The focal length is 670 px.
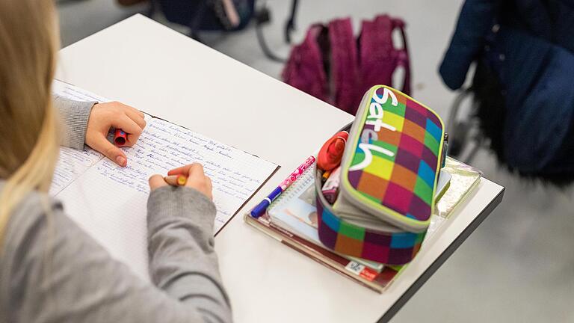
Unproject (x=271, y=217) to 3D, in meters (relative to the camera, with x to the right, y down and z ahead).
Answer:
(-0.02, 0.08, 0.92)

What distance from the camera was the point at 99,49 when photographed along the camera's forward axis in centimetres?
126

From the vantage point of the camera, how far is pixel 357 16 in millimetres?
2613

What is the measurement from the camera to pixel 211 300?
0.78 metres

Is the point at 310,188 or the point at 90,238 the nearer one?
the point at 90,238

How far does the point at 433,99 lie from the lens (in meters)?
2.23

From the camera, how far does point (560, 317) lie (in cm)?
165

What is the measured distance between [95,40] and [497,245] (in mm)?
1159

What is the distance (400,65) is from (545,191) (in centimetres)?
60

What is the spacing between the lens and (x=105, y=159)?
103 centimetres

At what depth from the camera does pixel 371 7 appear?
8.77ft

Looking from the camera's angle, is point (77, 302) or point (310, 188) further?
point (310, 188)

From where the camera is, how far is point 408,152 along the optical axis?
880 millimetres

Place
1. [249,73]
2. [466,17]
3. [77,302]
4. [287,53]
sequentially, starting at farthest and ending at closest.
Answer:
1. [287,53]
2. [466,17]
3. [249,73]
4. [77,302]

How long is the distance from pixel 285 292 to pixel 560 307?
1087 millimetres

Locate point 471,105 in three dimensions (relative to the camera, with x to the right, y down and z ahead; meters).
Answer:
(0.46, -0.14, 1.65)

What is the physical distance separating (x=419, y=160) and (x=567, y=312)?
3.32 ft

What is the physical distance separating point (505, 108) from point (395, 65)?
0.29 metres

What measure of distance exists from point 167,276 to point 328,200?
0.74ft

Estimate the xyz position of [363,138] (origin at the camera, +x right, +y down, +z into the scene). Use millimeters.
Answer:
(101, -30, 879)

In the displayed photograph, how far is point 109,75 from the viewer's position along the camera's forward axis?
3.94 ft

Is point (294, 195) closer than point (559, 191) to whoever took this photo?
Yes

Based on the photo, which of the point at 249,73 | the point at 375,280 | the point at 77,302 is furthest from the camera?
the point at 249,73
